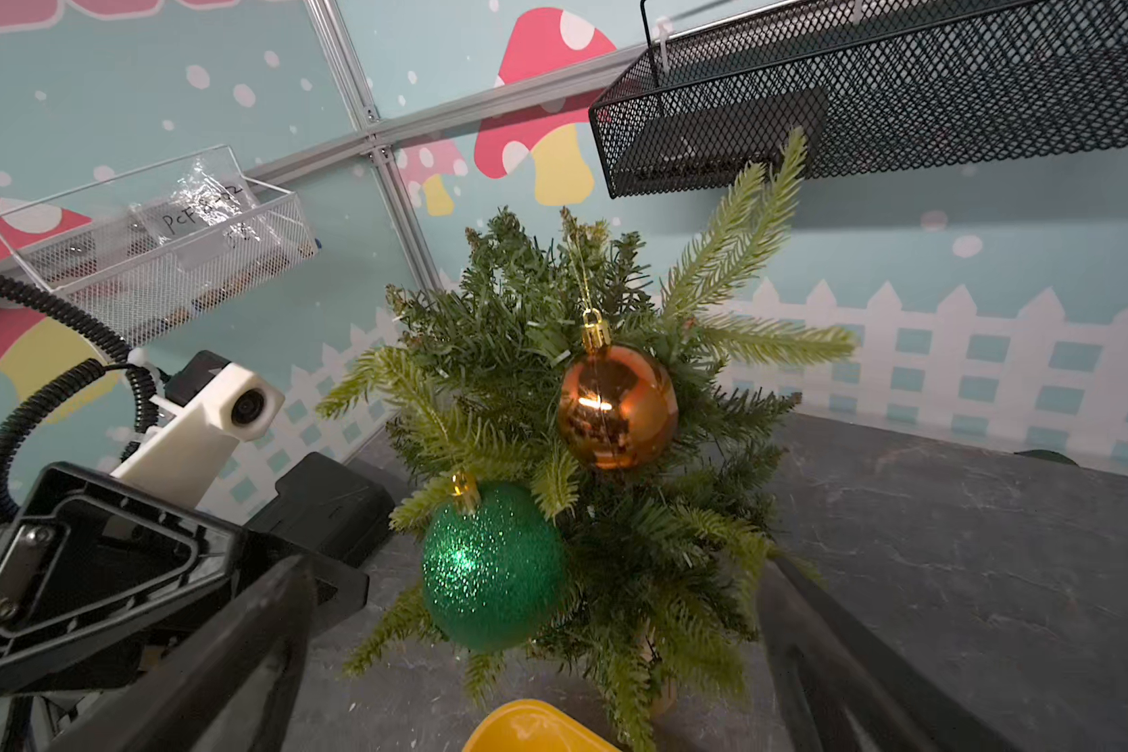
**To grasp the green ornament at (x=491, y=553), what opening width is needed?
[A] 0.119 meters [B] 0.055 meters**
B

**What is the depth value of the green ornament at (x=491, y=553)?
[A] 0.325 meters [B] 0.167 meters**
B

